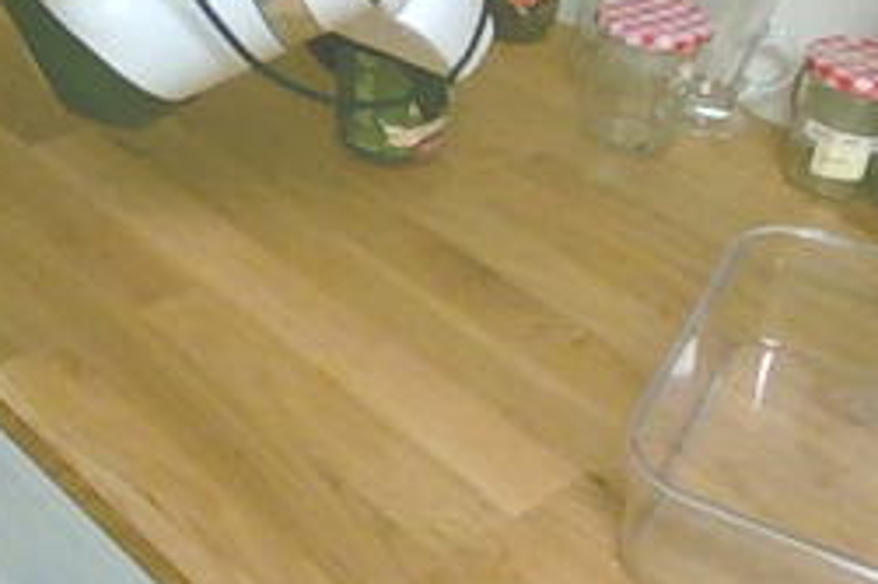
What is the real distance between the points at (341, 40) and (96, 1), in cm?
29.9
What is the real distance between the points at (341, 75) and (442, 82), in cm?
8.2
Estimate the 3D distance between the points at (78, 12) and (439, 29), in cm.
20.2
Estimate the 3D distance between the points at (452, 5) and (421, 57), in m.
0.050
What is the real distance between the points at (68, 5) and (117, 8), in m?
0.024
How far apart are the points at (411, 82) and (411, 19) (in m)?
0.121
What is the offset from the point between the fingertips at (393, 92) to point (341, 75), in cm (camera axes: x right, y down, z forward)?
-3.5, -1.1, -0.2
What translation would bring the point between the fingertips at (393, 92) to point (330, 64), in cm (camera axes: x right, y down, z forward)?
-4.1, -1.6, -1.4
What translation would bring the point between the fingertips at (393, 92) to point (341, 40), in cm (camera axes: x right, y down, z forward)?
-3.4, -3.0, -2.0
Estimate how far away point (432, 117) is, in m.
0.878
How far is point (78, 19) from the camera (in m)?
0.621
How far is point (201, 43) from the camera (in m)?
0.617
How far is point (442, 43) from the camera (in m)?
0.735
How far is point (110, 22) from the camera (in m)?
0.618
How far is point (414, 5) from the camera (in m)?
0.721
